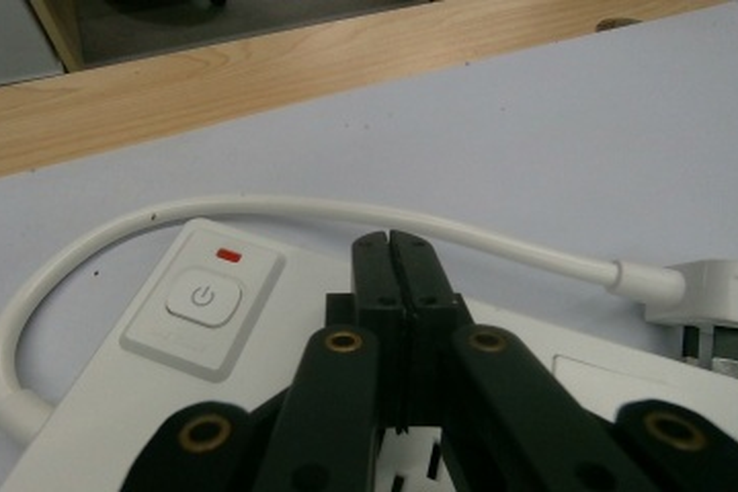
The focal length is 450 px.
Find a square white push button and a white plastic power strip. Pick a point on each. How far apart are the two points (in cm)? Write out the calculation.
Square white push button: pixel (206, 292), depth ≈ 11.4 cm
White plastic power strip: pixel (171, 363), depth ≈ 10.5 cm
Gap in the image plane ≈ 1.7 cm
Depth gap = 11.4 − 10.5 = 0.9 cm
Distance = √(gap in the image plane² + depth gap²) = √(1.7² + 0.9²) = 1.9 cm
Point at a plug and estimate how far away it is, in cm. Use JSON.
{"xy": [724, 308], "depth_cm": 11.3}
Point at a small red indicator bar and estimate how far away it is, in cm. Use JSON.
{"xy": [228, 255], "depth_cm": 12.1}
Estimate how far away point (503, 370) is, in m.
0.063
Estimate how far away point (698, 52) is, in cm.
23.7
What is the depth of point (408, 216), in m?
0.141
